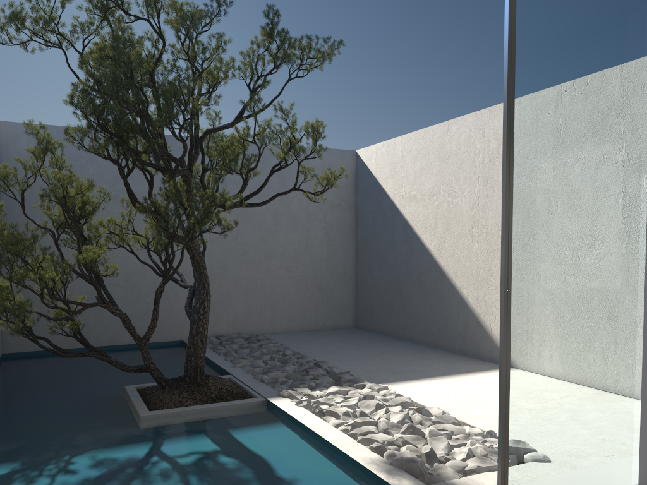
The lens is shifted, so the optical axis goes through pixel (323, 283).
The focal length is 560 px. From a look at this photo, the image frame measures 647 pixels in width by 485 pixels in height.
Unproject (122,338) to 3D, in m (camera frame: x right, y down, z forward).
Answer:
(-2.61, 0.73, 7.28)

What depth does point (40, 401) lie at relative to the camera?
476cm

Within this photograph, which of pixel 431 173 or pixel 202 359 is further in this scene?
pixel 431 173

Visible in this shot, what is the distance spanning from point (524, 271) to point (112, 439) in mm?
2909

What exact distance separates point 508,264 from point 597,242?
563mm

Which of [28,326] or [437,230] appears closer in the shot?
[28,326]

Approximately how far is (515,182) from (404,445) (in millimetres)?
1865

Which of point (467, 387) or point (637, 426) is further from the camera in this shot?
point (467, 387)

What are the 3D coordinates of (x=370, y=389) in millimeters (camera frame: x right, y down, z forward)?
(405, 922, 4814)

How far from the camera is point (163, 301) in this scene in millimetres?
7490

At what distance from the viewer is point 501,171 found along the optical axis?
231 inches

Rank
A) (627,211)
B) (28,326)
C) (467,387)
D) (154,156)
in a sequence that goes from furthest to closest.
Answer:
(467,387), (154,156), (28,326), (627,211)

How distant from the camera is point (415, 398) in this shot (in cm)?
461

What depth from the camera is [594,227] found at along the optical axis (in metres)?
2.58

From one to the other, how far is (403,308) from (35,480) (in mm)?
5268

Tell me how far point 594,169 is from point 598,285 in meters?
0.54

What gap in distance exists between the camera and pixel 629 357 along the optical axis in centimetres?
273

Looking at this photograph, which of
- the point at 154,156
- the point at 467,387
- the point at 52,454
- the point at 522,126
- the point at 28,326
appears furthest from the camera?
the point at 467,387

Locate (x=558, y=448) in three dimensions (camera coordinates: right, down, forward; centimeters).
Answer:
(107, 76, 255)

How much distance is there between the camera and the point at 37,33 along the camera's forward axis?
12.2 feet

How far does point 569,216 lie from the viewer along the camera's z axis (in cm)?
250

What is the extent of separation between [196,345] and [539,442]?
2.97m

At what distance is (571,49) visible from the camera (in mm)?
2450
